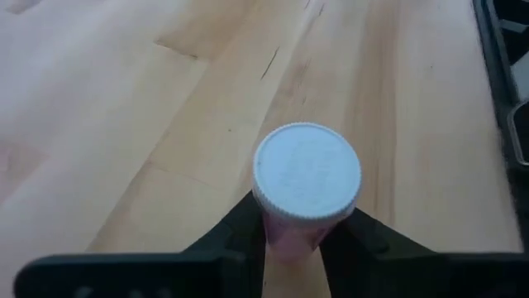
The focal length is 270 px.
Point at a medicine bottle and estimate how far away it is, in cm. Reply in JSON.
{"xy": [306, 169], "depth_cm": 6.7}
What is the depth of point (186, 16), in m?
0.196
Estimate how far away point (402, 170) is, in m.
0.149
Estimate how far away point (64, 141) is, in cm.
13.2
